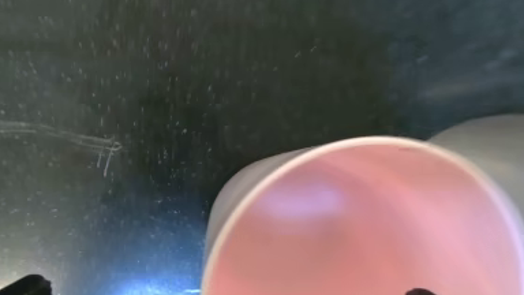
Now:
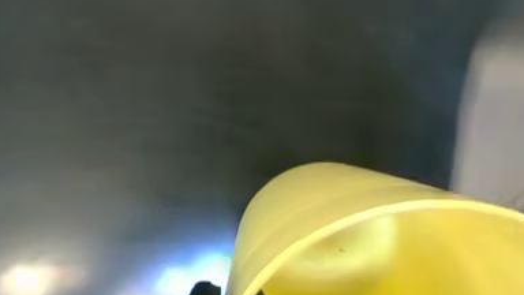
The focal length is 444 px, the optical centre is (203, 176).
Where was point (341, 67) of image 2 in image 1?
[181, 225]
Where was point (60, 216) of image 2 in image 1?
out of view
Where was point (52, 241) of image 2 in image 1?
out of view
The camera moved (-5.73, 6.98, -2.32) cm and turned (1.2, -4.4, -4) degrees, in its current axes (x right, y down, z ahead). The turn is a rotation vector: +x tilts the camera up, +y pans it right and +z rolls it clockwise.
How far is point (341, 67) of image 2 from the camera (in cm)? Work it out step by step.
Match in image 1: (181, 225)
Lens distortion: small
Corrected for the turn = (181, 225) rotated by (-1.2, 4.4, 4) degrees = (211, 234)
Disparity in y = 234 - 67 = 167 px
Pixels from centre = 234 - 176 = 58 px
Depth = (focal length · move down - pixels from centre · move ahead) / disparity = (444 · 6.98 - 58 · (-2.32)) / 167 = (3099.12 - (-134.56)) / 167 = 3233.68 / 167 = 19.4 cm
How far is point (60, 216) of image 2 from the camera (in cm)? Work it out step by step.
Match in image 1: out of view, so can't triangulate
Depth by eye ≈ 18.9 cm
